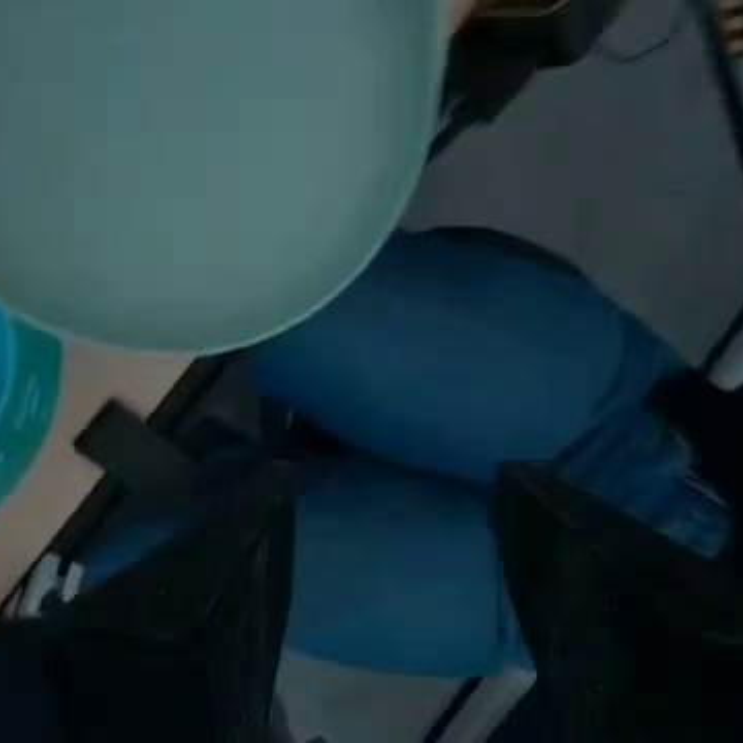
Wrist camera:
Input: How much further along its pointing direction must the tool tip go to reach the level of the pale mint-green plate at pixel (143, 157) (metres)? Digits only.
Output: 0.166
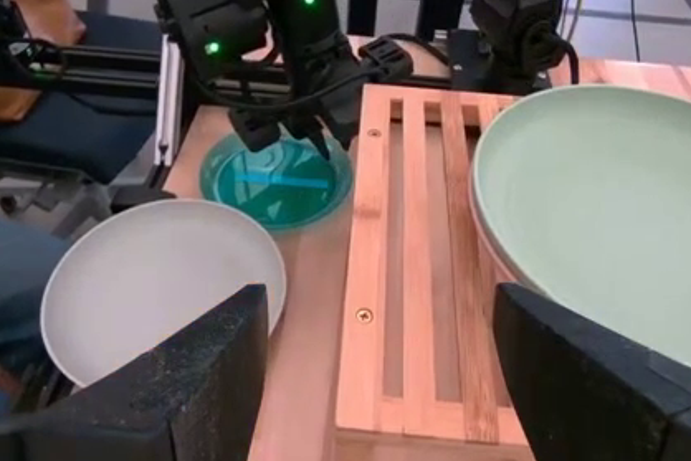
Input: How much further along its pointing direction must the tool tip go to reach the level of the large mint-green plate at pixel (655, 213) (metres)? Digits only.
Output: 0.173
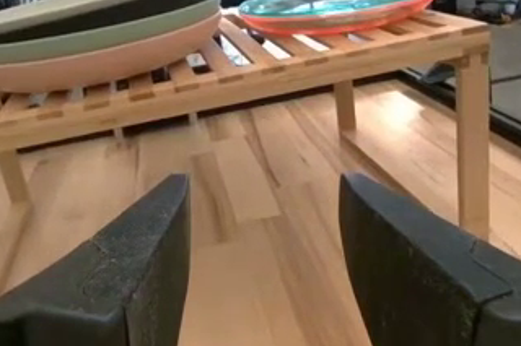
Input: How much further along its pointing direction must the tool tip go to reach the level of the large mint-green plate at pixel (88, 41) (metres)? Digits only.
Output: 0.218
